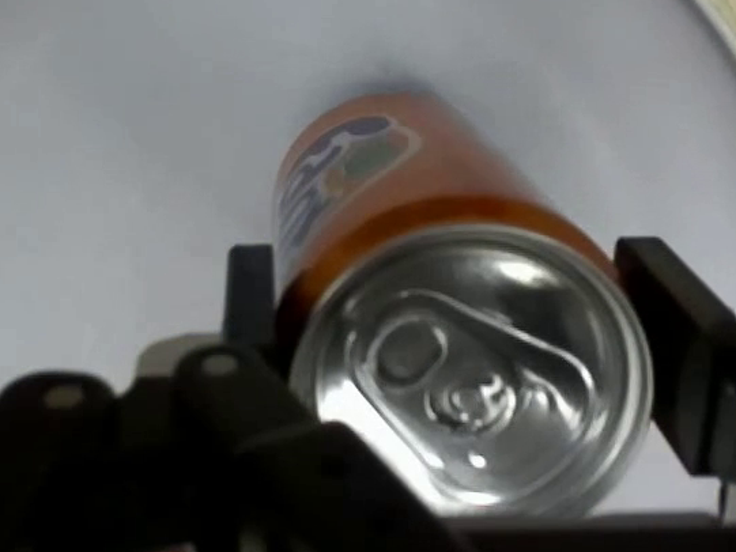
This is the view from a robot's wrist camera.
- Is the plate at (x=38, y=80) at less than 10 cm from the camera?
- no
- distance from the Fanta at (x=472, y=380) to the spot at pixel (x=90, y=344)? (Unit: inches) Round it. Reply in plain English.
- The real-world distance between the Fanta at (x=472, y=380) and the spot at pixel (x=90, y=344) is approximately 6 in.
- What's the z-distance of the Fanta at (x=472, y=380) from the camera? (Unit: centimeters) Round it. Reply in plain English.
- Seen from the camera, the Fanta at (x=472, y=380) lies at a depth of 15 cm.
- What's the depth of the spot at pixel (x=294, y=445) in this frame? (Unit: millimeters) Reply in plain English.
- The estimated depth of the spot at pixel (x=294, y=445) from the camera is 102 mm.
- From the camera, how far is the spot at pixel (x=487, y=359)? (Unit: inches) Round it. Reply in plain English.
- The spot at pixel (x=487, y=359) is at a depth of 6 in.
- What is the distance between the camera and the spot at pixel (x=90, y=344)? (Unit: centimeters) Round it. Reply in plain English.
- The spot at pixel (x=90, y=344) has a depth from the camera of 27 cm.
